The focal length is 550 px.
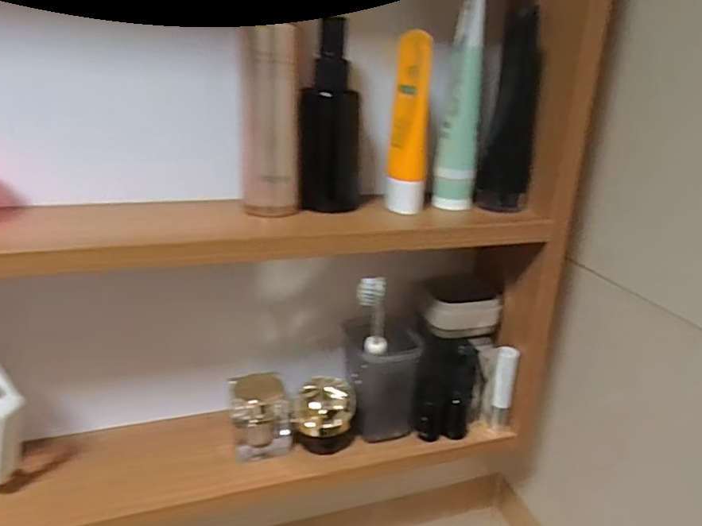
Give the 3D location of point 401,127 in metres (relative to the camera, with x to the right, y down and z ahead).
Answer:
(0.038, -0.102, 0.413)

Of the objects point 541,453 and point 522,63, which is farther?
point 541,453

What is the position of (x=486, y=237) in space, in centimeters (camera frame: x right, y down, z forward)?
(10.7, -2.1, 43.1)

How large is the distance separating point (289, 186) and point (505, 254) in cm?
20.3

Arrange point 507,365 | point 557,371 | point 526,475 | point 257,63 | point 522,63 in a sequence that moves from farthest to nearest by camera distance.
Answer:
point 526,475 → point 557,371 → point 507,365 → point 522,63 → point 257,63

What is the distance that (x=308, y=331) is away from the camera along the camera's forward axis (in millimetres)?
503

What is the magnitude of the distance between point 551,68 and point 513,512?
0.511 meters

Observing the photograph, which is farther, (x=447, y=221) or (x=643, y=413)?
(x=643, y=413)

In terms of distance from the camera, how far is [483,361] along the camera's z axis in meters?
0.465

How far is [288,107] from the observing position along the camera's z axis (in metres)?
0.379

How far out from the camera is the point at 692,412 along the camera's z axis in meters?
0.464

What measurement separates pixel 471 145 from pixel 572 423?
1.096ft

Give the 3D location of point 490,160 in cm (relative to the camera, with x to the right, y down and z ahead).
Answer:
(11.2, -8.3, 43.9)

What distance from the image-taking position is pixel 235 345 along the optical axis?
0.491 m

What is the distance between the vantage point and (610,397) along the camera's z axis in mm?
529

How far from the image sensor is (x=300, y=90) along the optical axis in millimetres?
384

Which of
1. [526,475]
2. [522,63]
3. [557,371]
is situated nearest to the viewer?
[522,63]

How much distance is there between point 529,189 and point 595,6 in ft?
0.447

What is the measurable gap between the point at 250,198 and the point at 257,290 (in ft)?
0.339

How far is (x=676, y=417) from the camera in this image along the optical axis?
481mm

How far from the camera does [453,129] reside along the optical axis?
41.6cm

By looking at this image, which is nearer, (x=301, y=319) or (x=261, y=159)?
(x=261, y=159)

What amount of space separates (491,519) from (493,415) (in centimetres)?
27.9
